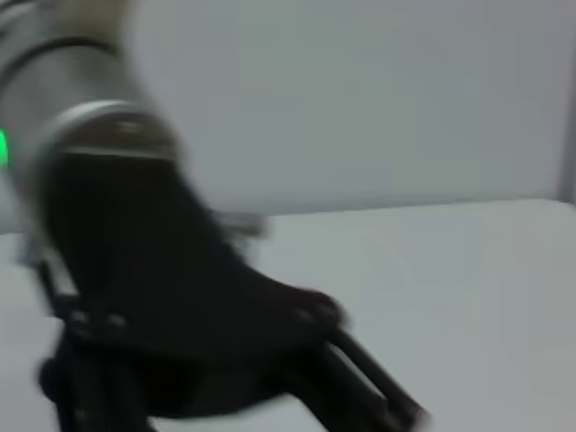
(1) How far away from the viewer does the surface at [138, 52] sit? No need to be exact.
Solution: 82 cm.
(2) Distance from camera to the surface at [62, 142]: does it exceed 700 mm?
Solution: No.
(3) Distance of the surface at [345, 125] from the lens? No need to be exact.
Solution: 87 cm.
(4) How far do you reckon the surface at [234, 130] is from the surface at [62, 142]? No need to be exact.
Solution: 47 cm.
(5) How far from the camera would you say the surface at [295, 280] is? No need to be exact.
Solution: 77 cm.
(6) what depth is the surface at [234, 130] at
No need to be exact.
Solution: 85 cm.
